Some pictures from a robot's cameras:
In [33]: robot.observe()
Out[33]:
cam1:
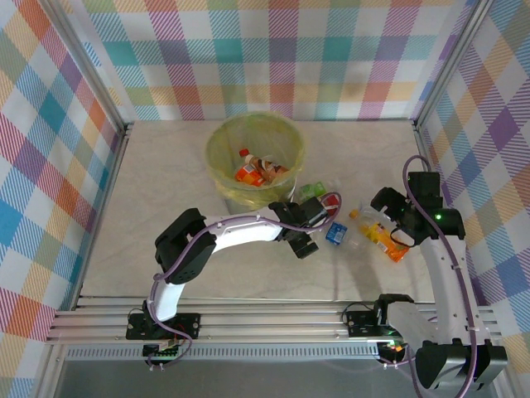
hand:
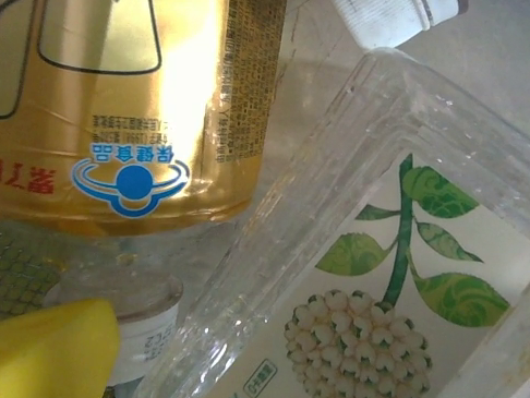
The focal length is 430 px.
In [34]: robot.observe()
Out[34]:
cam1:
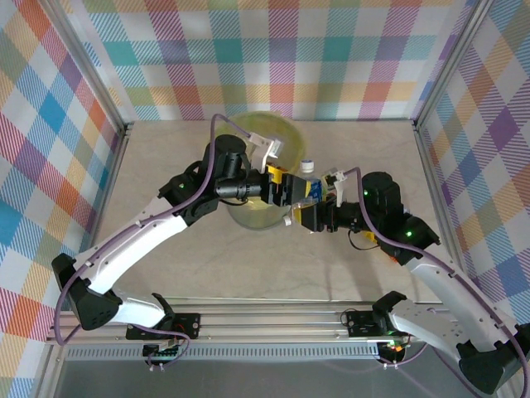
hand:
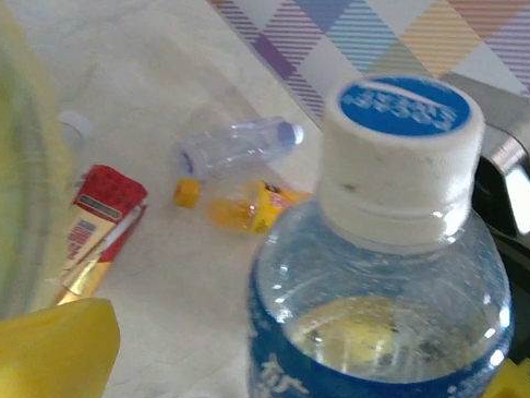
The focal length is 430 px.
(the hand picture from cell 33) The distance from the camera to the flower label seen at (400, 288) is 0.066m.
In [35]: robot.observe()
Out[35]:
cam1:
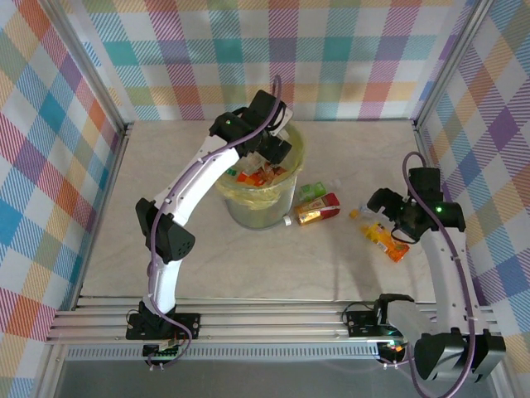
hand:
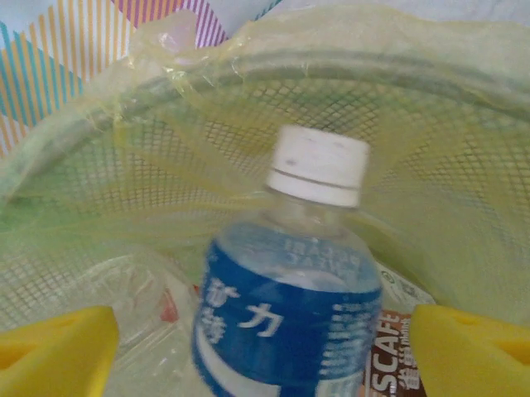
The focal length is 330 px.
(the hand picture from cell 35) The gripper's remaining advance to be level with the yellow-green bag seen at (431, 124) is 0.024m.
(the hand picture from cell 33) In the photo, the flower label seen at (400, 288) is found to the right of the gripper.
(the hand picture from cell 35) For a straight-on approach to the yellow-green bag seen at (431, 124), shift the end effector 0.048m to the right and 0.051m up.
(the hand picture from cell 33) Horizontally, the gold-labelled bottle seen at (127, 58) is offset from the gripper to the left.
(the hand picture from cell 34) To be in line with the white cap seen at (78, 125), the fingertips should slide 0.239m to the left.
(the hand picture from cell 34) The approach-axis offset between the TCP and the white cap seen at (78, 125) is 0.312m.
